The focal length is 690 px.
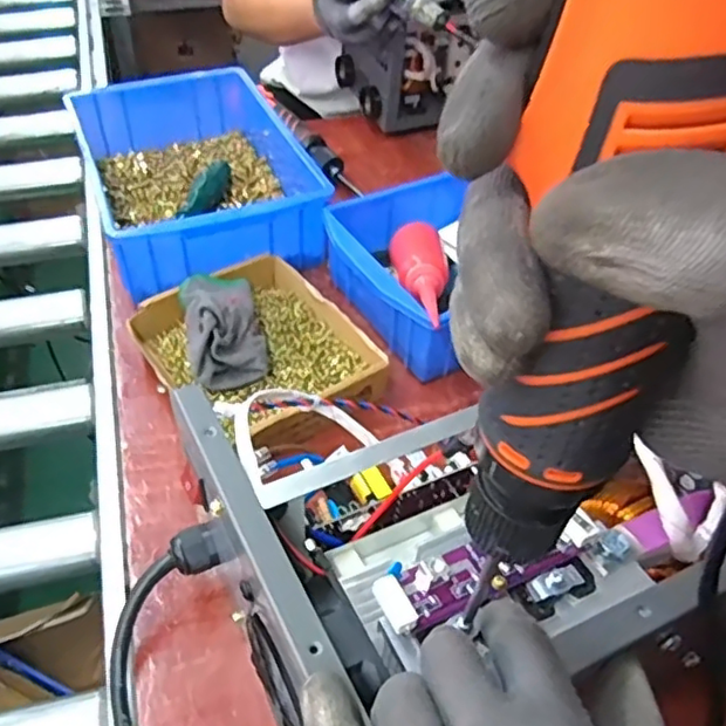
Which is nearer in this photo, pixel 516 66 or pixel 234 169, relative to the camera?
pixel 516 66

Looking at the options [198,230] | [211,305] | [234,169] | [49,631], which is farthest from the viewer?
[49,631]

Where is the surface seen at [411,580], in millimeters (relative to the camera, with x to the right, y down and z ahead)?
(21, 97, 307)

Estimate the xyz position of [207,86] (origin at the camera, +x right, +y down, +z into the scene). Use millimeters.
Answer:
(-182, -323, 807)

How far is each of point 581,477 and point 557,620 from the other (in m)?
0.158

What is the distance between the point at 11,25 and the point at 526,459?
1552mm

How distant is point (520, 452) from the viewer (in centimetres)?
18.0

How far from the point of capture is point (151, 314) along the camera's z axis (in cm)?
57.9

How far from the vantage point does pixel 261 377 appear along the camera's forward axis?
0.543 m

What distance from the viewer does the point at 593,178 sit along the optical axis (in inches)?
4.67

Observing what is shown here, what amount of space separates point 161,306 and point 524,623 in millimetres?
424

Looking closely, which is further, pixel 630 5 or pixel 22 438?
pixel 22 438

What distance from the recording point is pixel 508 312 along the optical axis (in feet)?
0.475

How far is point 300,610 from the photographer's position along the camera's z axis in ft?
0.894

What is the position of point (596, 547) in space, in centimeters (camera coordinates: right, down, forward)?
(11.0, 8.8, 33.1)

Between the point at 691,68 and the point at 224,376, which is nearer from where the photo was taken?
the point at 691,68

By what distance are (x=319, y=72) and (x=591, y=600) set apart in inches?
35.80

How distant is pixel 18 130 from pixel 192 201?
551 millimetres

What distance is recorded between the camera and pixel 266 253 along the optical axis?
2.077 feet

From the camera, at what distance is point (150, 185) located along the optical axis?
29.36 inches

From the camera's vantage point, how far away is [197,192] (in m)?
0.711

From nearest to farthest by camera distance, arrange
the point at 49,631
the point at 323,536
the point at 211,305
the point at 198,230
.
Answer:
1. the point at 323,536
2. the point at 211,305
3. the point at 198,230
4. the point at 49,631
